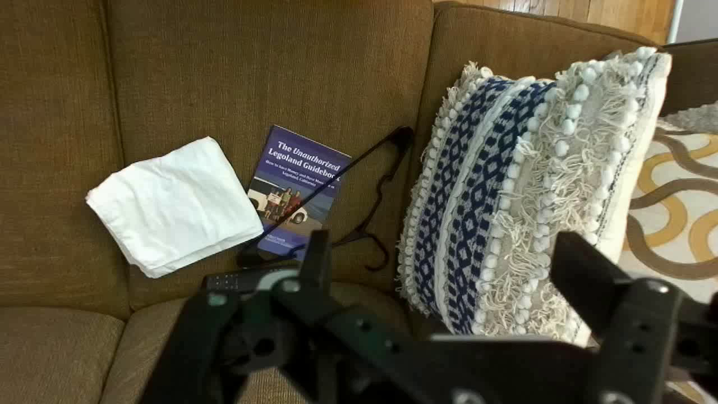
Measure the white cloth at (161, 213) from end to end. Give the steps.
Actual size: about 22.5 cm
Edge pixels: (112, 235), (238, 181)
Apparent size = sqrt((238 - 112)^2 + (235 - 181)^2) = 137 px
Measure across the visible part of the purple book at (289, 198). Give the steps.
Actual size: about 23.0 cm
Edge pixels: (270, 252), (312, 140)
Apparent size = sqrt((312 - 270)^2 + (252 - 140)^2) = 120 px
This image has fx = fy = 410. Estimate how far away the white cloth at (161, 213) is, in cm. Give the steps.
Depth = focal length * actual size / apparent size = 410 * 22.5 / 137 = 67.3 cm
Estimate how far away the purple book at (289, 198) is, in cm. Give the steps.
Depth = focal length * actual size / apparent size = 410 * 23.0 / 120 = 78.6 cm
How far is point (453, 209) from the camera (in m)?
0.65
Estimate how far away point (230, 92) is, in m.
0.71
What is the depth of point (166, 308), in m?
0.77
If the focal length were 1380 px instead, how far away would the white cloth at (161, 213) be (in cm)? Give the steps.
Depth = focal length * actual size / apparent size = 1380 * 22.5 / 137 = 226.6 cm
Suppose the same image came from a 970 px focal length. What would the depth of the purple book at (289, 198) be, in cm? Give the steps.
Depth = focal length * actual size / apparent size = 970 * 23.0 / 120 = 185.9 cm
